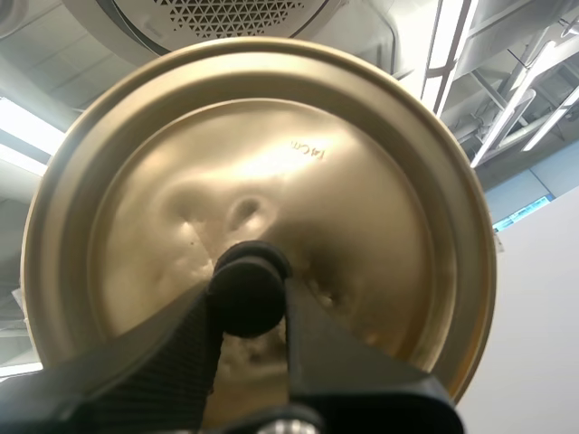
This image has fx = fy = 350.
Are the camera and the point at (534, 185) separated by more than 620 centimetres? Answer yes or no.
No.
